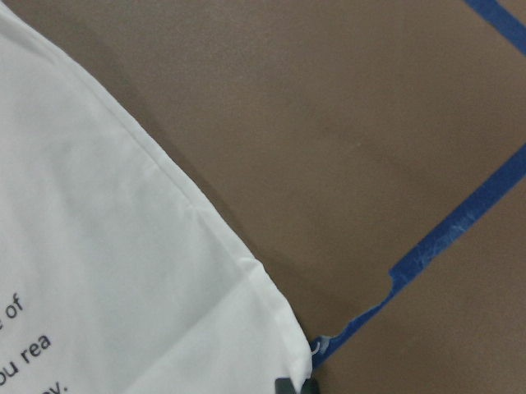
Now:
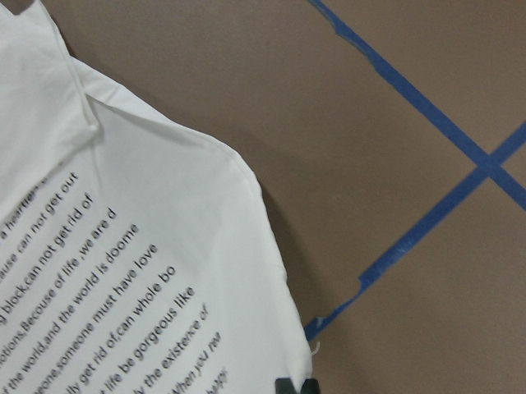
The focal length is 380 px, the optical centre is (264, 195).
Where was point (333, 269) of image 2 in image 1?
[348, 258]
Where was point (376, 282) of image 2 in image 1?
[416, 279]
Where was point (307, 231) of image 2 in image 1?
[308, 197]
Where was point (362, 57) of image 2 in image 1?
out of view
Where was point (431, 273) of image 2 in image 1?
[505, 265]
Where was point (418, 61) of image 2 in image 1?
out of view
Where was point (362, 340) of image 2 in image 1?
[393, 374]
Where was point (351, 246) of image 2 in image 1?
[377, 221]
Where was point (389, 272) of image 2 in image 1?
[437, 262]
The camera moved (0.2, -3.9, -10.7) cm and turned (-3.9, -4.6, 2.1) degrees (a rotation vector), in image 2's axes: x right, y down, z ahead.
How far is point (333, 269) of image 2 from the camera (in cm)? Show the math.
Match in image 1: (348, 258)
Lens distortion: small
Without the rotation = (348, 258) rotated by (3.9, 4.6, -2.1) degrees = (382, 229)
Disparity in x = 382 - 333 = 49 px
Pixels from centre = 382 - 264 = 118 px
Depth = (focal length * move right - pixels from centre * move ahead) / disparity = (380 * 0.2 - 118 * (-10.7)) / 49 = (76 - (-1262.6)) / 49 = 1338.6 / 49 = 27.3 cm
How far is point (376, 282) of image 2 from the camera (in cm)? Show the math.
Match in image 1: (416, 279)
Lens distortion: small
Without the rotation = (416, 279) rotated by (3.9, 4.6, -2.1) degrees = (453, 248)
Disparity in x = 453 - 376 = 77 px
Pixels from centre = 453 - 264 = 189 px
Depth = (focal length * move right - pixels from centre * move ahead) / disparity = (380 * 0.2 - 189 * (-10.7)) / 77 = (76 - (-2022.3)) / 77 = 2098.3 / 77 = 27.3 cm
